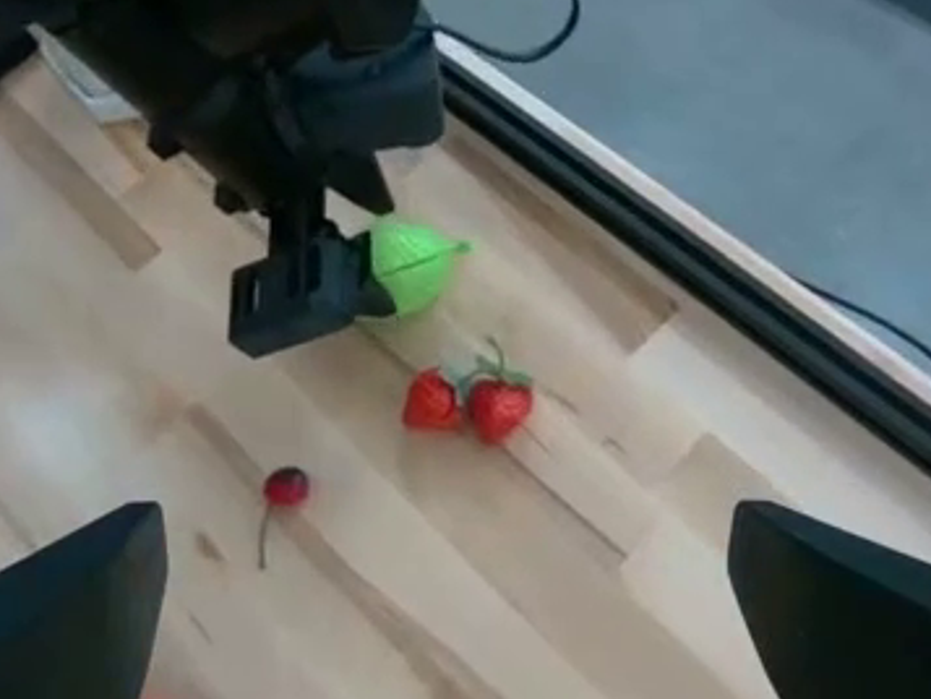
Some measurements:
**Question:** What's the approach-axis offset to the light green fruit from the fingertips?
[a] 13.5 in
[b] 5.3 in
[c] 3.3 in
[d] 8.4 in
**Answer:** [a]

